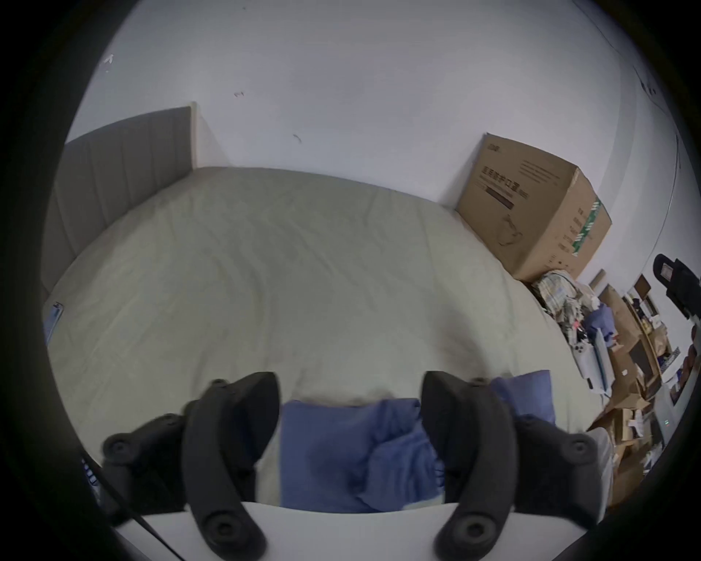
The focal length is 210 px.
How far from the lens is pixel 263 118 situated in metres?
0.729

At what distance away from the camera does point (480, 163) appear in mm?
833

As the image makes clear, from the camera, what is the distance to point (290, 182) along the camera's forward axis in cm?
76.8

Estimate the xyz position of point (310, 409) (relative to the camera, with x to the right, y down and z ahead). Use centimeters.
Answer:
(-4.9, 15.5, 21.6)

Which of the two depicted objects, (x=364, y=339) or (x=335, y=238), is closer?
(x=364, y=339)

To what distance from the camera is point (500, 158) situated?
68.3cm

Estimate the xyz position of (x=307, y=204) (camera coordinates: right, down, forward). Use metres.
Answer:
(-0.139, -0.247, 0.625)

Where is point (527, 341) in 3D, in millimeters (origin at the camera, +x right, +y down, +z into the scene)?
(450, 154, 388)

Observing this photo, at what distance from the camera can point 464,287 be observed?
48.6 centimetres

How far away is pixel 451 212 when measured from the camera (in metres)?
0.979

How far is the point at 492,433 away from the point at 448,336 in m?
0.343

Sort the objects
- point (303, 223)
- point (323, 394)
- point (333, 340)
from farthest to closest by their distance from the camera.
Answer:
point (303, 223) → point (333, 340) → point (323, 394)

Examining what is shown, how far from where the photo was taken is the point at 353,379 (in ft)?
0.859

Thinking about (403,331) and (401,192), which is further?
(401,192)

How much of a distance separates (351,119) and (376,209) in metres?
0.497

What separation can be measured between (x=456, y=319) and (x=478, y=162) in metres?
0.959

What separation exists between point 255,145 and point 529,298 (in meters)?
1.352

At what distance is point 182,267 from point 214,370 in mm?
236

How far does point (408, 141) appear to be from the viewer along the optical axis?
0.838m

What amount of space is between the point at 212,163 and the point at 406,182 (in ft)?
3.476

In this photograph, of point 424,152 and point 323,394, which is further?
point 424,152

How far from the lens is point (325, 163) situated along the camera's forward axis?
2.991 ft

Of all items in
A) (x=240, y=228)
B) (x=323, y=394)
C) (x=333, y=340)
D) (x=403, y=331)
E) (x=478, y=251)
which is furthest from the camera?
(x=478, y=251)
